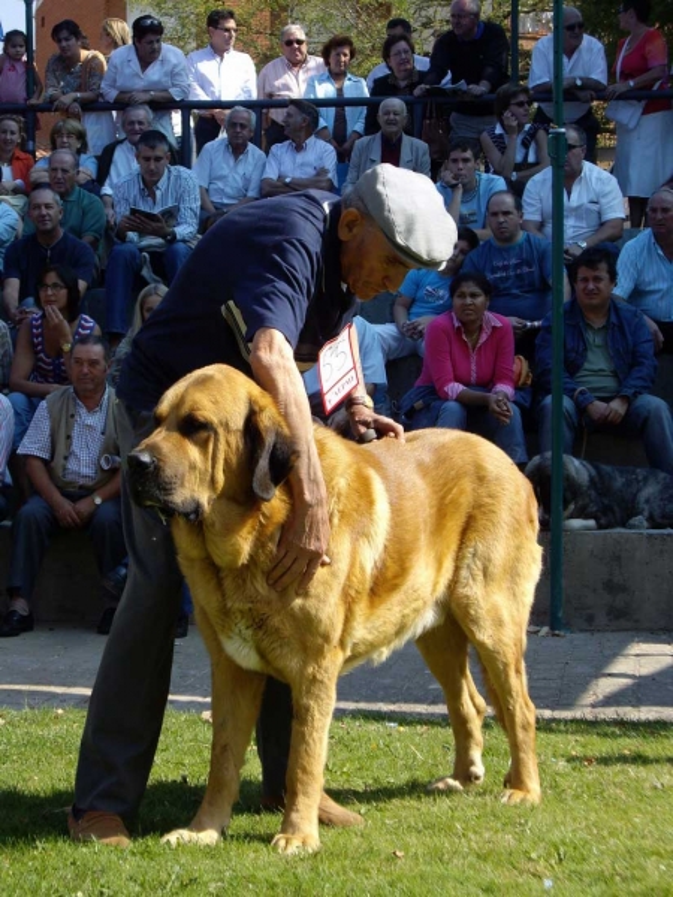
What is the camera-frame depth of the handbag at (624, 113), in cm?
1267.2
